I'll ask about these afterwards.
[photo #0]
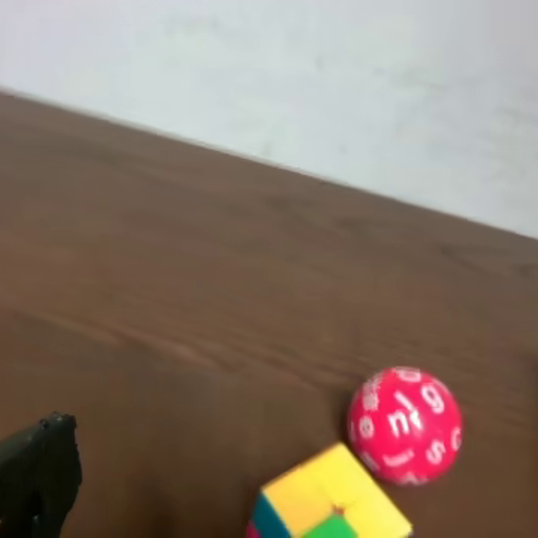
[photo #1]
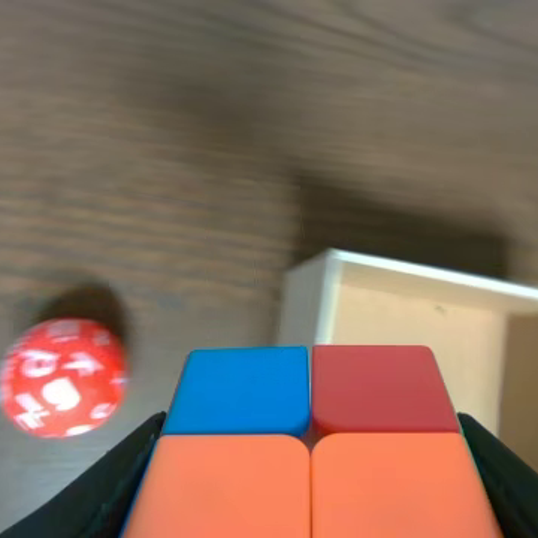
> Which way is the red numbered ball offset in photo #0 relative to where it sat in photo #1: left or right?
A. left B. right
B
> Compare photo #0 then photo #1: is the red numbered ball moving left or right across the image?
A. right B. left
B
